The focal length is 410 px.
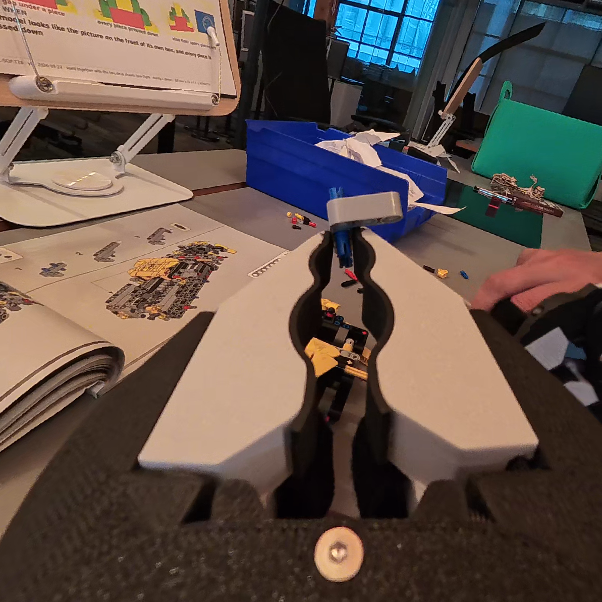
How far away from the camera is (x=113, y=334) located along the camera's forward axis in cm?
31.0

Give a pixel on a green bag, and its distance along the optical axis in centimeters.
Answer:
(546, 154), 120.3 centimeters

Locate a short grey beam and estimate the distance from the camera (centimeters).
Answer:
(365,208), 12.2 centimeters

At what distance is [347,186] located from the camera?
0.563m

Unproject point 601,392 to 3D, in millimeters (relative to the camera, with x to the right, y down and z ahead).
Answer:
(203, 60, 255)

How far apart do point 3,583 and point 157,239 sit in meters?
0.418

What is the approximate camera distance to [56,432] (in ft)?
0.799

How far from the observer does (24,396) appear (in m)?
0.227

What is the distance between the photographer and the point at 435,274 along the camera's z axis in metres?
0.526

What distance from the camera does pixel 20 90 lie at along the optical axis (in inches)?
13.44

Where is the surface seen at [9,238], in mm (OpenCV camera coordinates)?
(-255, -60, 395)

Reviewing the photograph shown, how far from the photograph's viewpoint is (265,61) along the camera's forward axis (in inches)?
50.41

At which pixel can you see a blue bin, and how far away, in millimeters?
[315, 169], 582 millimeters

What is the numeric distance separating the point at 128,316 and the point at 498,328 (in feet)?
0.975

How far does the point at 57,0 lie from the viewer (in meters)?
0.359

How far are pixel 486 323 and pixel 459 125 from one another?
4558 mm

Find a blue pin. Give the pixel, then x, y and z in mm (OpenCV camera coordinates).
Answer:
(342,248), at (15, -18, 133)
